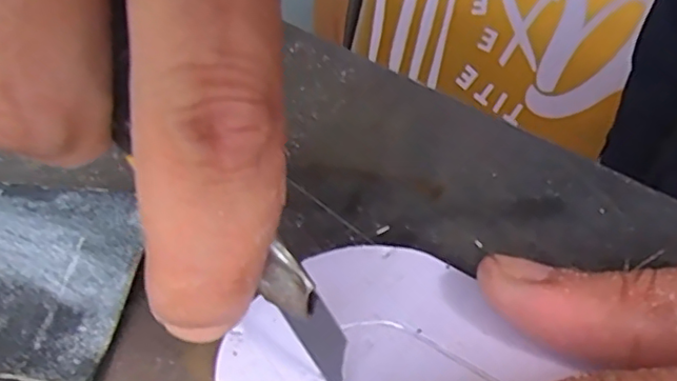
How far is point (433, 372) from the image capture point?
0.12 meters

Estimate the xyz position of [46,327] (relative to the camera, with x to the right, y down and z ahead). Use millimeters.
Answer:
(-62, 29, 120)

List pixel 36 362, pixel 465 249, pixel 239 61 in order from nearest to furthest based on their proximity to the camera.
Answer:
pixel 239 61 → pixel 36 362 → pixel 465 249

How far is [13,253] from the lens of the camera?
0.14 meters

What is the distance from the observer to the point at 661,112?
17.92 inches

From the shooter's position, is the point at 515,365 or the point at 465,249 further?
the point at 465,249

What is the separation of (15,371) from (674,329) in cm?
12.3

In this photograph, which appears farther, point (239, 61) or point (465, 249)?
point (465, 249)

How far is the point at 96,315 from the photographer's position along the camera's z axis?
0.12 metres

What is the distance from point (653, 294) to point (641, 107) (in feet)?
1.34

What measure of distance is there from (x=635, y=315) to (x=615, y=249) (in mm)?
42

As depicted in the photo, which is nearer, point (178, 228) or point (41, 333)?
point (178, 228)

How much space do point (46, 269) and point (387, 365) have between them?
81 mm

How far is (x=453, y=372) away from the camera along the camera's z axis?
0.12 meters

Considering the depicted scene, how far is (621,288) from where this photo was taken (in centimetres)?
11.0

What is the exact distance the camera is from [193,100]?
7.8 centimetres

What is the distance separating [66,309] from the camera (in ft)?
0.41

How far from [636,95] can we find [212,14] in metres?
0.47

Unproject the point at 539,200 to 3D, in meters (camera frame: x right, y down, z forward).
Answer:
(0.053, 0.003, 0.159)

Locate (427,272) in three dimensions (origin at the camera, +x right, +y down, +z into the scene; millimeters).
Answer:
(20, 19, 135)

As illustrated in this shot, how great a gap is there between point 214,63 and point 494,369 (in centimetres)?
7.9

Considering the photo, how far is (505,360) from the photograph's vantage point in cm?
11.7

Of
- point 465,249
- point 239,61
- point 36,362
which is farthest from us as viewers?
point 465,249
